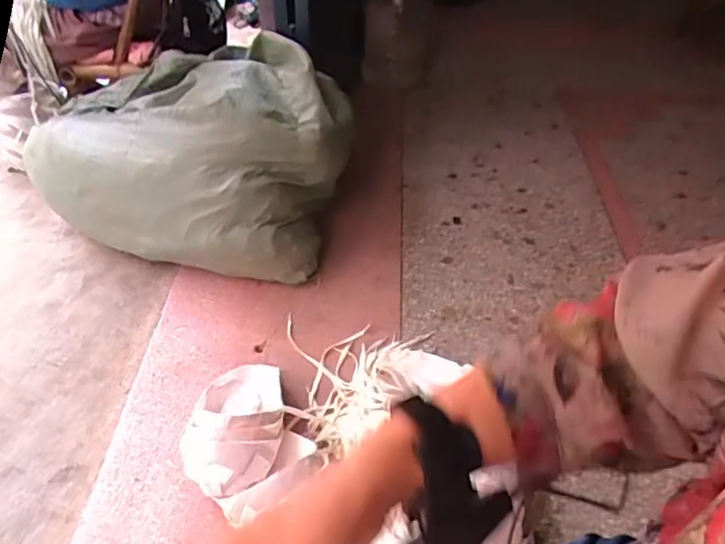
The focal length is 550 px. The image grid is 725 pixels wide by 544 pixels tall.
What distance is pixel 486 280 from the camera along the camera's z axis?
128.6cm

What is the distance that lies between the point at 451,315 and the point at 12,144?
3.968 ft

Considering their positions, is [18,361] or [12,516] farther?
[18,361]

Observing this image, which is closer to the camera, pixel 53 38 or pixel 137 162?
pixel 137 162

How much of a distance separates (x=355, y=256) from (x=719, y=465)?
106.8cm

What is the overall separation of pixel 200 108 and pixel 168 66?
270 mm

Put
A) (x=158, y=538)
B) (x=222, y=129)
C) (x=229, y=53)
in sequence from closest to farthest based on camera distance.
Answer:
(x=158, y=538), (x=222, y=129), (x=229, y=53)

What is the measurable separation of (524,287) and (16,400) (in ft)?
3.569

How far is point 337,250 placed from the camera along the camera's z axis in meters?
1.287

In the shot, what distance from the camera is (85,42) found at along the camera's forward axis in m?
1.406

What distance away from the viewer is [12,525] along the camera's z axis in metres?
0.886

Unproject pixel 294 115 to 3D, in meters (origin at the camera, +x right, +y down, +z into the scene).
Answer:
(-0.140, -0.320, 1.123)

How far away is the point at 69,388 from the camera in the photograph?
1075 mm

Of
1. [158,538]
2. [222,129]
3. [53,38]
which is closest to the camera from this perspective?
[158,538]

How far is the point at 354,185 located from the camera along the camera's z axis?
1315mm

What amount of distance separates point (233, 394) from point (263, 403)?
0.117 metres

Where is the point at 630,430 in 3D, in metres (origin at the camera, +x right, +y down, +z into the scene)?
(0.150, 0.088, 0.307)

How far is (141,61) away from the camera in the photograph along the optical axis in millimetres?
1437

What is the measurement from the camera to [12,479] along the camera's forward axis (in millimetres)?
941

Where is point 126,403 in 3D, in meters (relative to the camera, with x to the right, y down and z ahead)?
(-0.442, 0.246, 1.028)

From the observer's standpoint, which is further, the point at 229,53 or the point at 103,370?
the point at 229,53

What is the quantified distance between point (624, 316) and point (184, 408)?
35.14 inches

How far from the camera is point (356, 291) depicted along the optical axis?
1226 millimetres
